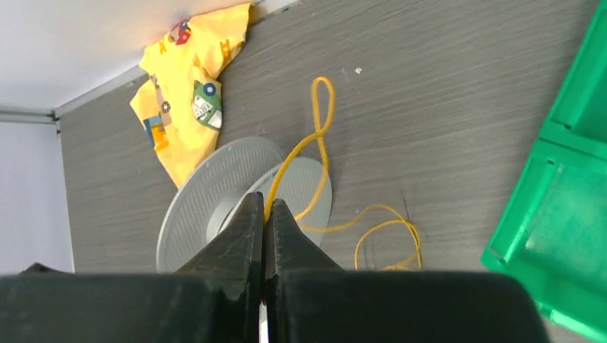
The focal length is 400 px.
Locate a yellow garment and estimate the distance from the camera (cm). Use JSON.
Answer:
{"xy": [186, 100], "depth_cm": 60.0}

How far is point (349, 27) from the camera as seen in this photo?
47.0 cm

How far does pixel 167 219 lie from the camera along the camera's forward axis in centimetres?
36.7

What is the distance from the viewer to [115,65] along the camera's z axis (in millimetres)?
698

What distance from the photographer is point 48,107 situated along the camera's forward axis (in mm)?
870

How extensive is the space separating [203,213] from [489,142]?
0.287 metres

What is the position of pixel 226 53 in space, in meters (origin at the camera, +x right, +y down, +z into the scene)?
(-0.105, -0.160, 0.536)

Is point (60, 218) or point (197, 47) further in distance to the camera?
point (60, 218)

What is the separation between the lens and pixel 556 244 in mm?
374

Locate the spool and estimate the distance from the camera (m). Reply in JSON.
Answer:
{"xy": [228, 184], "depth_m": 0.413}

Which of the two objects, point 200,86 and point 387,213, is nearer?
point 387,213

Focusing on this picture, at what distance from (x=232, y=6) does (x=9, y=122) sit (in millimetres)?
633

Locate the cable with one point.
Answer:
(318, 114)

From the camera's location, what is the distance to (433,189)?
43.0 cm

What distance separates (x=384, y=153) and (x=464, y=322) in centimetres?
43.0

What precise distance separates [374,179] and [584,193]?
0.625 feet

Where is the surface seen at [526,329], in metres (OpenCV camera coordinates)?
(0.018, 0.013, 0.034)

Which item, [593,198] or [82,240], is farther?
[82,240]

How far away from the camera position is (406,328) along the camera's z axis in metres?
0.033

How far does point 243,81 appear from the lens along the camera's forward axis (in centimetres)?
55.9
